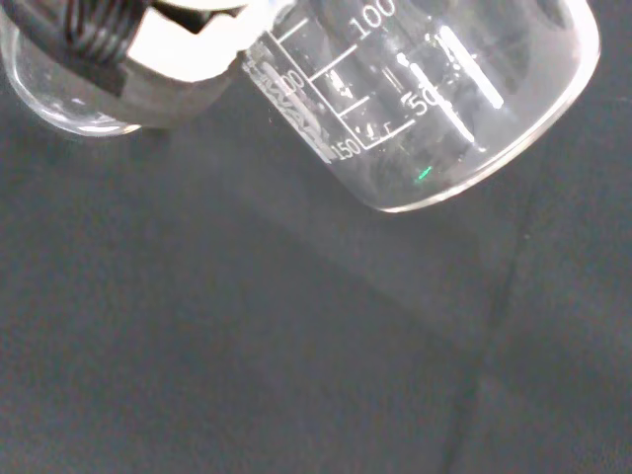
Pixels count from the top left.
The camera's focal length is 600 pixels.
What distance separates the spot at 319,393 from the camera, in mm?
273 mm
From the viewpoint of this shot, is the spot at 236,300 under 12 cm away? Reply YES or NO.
NO
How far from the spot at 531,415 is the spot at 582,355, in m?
0.052 m
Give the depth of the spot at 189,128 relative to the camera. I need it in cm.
26.7 cm
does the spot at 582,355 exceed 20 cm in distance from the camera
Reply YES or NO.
YES
